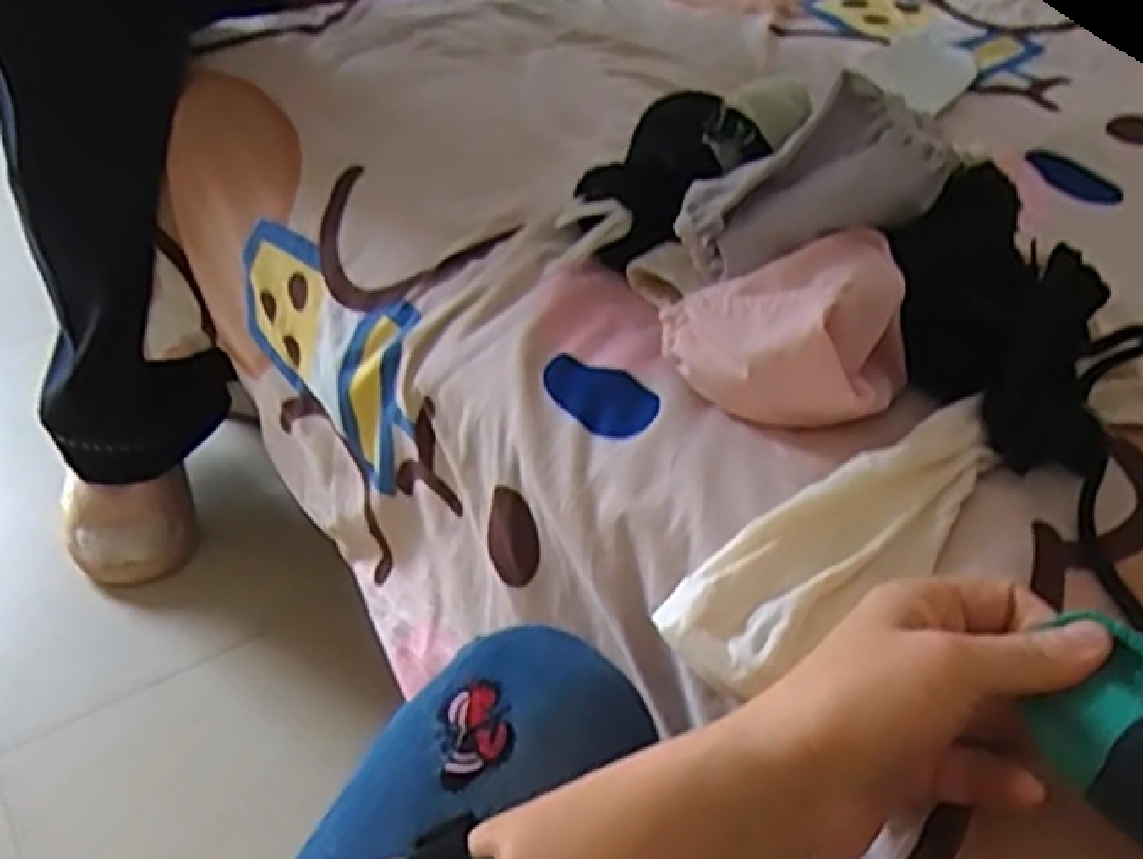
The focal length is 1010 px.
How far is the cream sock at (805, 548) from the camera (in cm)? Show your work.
Edge pixels: (674, 652), (985, 434)
Physical span ≈ 15.4 cm
Span in pixels = √((985 − 674)² + (652 − 434)²) = 380 px
Distance = focal length × physical span / span in pixels = 1010 × 15.4 / 380 = 40.9 cm
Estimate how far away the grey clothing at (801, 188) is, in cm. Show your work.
Edge pixels: (705, 275), (920, 113)
Physical span ≈ 13.1 cm
Span in pixels = √((920 − 705)² + (275 − 113)²) = 269 px
Distance = focal length × physical span / span in pixels = 1010 × 13.1 / 269 = 49.2 cm
